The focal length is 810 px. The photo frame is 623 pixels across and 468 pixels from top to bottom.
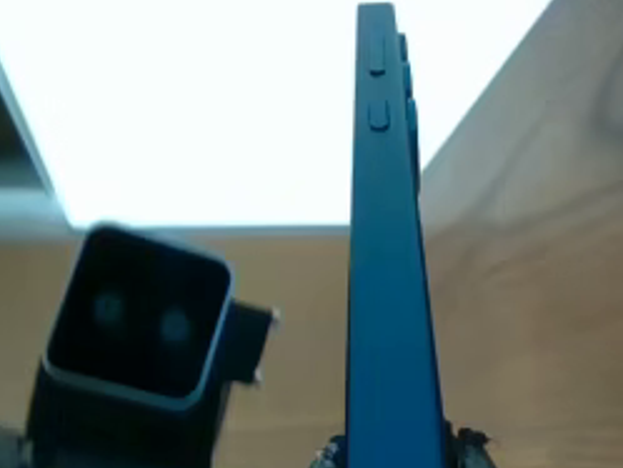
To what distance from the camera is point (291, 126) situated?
2.227 ft

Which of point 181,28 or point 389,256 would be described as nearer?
point 389,256

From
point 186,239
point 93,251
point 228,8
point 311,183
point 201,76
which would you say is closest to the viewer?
point 93,251

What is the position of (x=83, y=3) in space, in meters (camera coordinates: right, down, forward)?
(-0.136, -0.139, 0.499)

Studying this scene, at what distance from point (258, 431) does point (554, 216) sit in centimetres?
50.6

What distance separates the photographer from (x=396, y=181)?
0.113m

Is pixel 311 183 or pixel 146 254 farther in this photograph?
pixel 311 183

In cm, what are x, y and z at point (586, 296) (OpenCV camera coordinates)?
(16.3, 3.7, 46.7)

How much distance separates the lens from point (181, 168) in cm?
77.6

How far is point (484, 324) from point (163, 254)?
45.7cm

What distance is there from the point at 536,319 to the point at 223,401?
357 mm

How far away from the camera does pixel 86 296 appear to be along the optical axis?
0.698 ft

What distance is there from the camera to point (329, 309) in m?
0.946

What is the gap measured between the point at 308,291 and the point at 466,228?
1.032 feet

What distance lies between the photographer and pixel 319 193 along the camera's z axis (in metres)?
0.850

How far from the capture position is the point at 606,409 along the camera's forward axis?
0.447m

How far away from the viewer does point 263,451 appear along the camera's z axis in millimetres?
901

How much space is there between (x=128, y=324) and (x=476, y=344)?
472 millimetres

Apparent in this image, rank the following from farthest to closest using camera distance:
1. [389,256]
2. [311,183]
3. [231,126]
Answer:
[311,183] > [231,126] > [389,256]

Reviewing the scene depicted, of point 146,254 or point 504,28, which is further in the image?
point 504,28

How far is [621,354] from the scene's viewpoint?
427 millimetres

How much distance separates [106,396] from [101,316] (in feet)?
0.067

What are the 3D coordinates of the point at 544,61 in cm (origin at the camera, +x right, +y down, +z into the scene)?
(15.1, -11.2, 51.4)
